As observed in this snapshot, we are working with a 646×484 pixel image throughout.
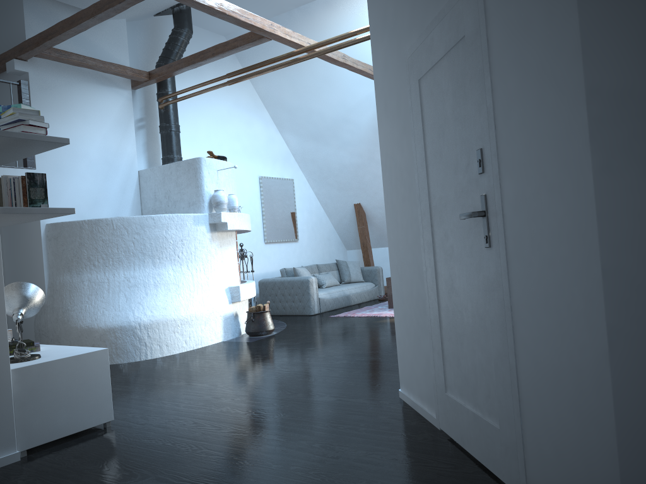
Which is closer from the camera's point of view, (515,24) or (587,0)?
(587,0)

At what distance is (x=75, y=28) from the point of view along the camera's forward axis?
572 cm

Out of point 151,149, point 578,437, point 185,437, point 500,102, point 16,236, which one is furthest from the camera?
point 151,149

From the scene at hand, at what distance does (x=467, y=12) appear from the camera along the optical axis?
7.49ft

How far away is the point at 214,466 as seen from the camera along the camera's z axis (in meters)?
2.78

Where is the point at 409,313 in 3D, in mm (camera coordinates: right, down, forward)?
(530, 437, 3418)

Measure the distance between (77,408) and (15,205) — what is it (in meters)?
1.31

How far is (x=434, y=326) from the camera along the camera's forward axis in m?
2.97

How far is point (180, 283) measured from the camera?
21.4ft

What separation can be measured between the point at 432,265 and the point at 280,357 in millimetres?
2969

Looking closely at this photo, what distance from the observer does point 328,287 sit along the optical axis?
9.85 m

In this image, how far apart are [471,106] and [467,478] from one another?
1.58m

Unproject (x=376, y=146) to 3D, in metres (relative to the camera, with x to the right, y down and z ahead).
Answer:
(0.94, -1.69, 9.87)

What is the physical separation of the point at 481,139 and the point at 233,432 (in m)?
2.19

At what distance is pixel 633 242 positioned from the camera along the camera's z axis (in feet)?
5.02

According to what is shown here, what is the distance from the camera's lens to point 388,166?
3593 mm

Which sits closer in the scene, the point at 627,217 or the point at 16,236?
the point at 627,217

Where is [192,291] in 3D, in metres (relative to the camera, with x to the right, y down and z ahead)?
(-1.54, 0.58, 6.61)

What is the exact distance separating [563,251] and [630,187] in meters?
0.30

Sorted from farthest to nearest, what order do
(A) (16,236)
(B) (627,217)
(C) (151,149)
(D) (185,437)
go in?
(C) (151,149)
(A) (16,236)
(D) (185,437)
(B) (627,217)

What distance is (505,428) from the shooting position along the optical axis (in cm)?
225

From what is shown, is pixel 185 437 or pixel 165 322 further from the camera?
pixel 165 322

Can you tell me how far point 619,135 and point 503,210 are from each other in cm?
62
